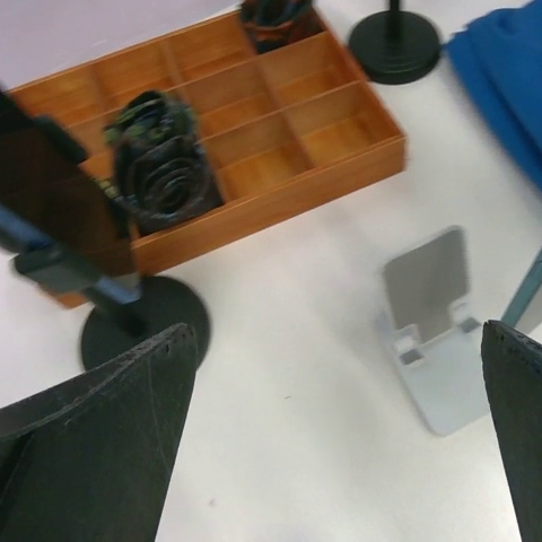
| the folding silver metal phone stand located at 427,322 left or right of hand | Right. |
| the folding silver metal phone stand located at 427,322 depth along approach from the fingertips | 11.5 cm. |
